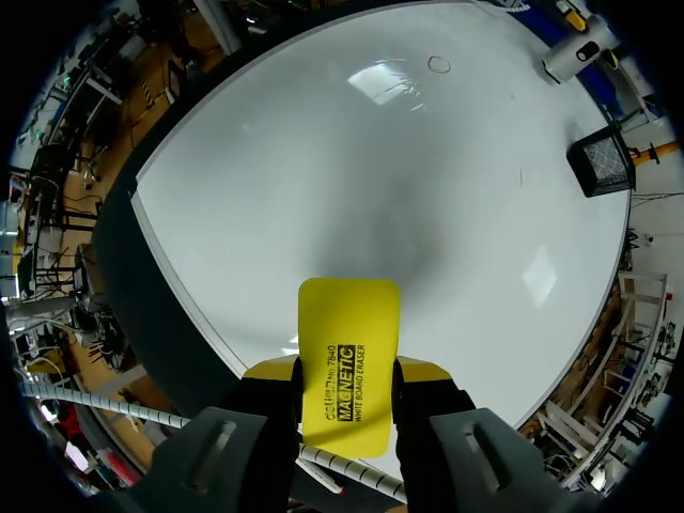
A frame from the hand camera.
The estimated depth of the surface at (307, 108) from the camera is 6.9 inches.
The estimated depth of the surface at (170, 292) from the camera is 7.1 inches.
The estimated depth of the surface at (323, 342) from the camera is 3.7 inches.
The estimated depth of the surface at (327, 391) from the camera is 3.5 inches.
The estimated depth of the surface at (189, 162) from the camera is 7.0 inches.
